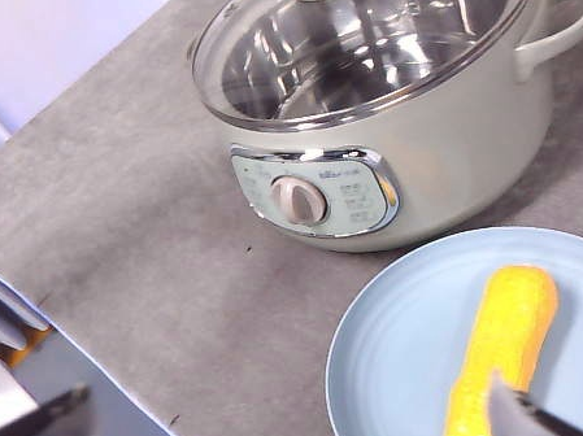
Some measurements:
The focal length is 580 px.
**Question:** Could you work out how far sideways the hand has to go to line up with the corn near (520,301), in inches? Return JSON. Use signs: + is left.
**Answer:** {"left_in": -5.0}

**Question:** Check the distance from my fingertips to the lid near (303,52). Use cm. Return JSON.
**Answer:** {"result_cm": 41.7}

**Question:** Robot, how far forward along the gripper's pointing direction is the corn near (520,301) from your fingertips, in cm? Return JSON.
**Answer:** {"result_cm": 19.0}

